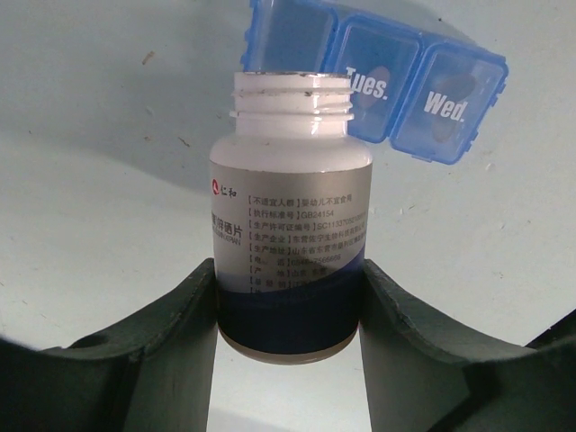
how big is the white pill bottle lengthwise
Roughly 0.084 metres at its longest.
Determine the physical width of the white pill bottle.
I'd put it at 0.046 metres.
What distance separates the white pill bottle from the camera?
Roughly 0.100 metres.
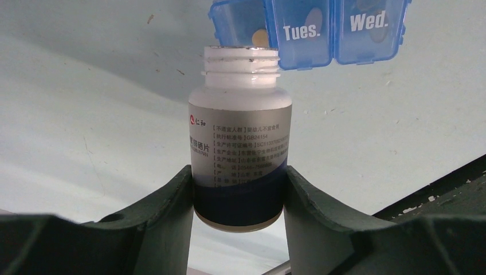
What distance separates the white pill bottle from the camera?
Roughly 0.100 metres.
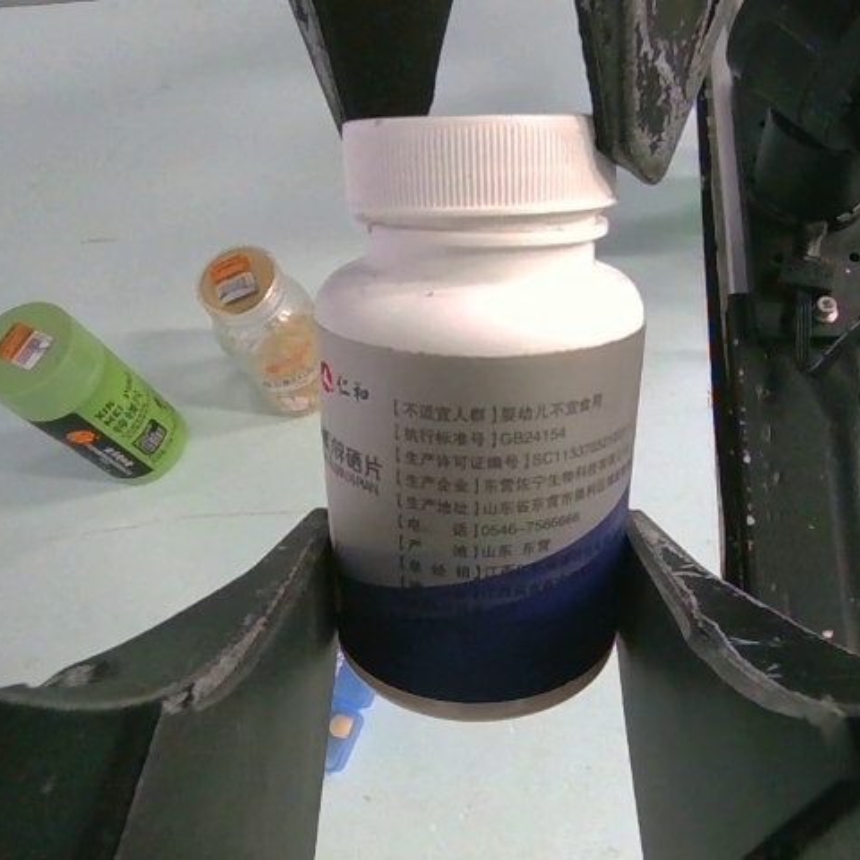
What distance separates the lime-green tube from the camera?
Roughly 0.336 metres.
